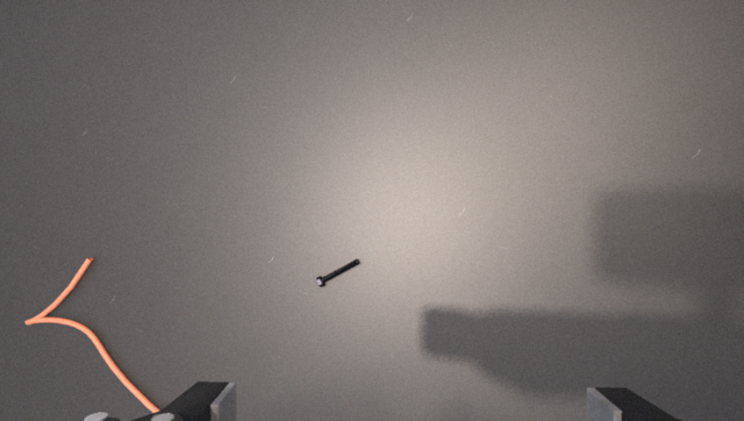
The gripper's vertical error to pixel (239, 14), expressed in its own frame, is 9.3 in up.
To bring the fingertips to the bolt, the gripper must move 1.7 in left, 0.2 in up and 9.1 in forward.
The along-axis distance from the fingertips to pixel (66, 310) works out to 11.6 in.
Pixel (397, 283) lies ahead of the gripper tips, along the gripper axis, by 8.9 in.
